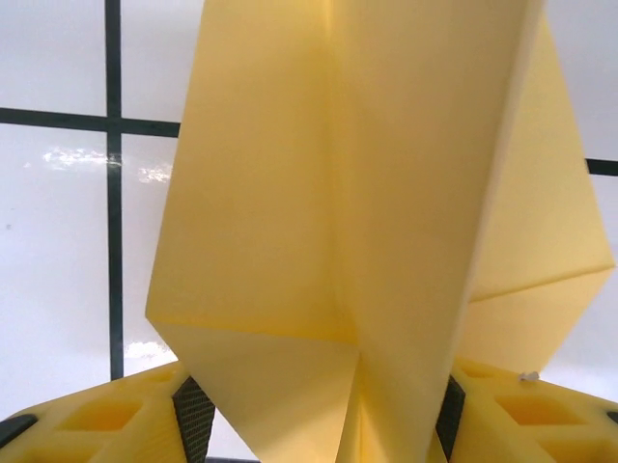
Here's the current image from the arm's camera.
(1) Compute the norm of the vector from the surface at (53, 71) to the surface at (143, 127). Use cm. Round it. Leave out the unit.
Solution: 3
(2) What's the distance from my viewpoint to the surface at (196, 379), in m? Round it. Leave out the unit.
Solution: 0.08
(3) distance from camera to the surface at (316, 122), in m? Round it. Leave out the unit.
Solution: 0.08
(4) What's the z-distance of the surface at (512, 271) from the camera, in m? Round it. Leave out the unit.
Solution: 0.10
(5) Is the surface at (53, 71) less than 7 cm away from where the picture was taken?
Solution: No.
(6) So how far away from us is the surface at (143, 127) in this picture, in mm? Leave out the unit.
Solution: 101
